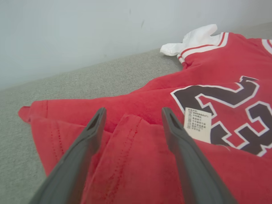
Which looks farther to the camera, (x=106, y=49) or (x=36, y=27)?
(x=106, y=49)

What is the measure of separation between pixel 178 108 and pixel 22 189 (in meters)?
0.155

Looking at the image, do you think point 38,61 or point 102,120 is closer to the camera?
point 102,120

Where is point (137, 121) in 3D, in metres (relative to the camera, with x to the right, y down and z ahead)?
(0.001, 0.018, 0.129)

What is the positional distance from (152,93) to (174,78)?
41 mm

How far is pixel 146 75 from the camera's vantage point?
0.202 m

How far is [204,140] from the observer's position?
123 millimetres

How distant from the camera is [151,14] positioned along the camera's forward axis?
15.17 inches

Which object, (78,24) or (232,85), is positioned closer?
(232,85)

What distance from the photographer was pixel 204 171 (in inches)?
2.44

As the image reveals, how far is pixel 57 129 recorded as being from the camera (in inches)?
4.85

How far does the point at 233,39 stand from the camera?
0.847 ft

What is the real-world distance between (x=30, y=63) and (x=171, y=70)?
1.224ft

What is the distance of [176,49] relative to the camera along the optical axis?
0.231m

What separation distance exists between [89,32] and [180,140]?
38.1cm

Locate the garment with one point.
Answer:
[234, 62]

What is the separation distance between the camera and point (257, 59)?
8.38 inches

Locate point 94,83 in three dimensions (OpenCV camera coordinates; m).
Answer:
(-0.058, -0.027, 0.194)
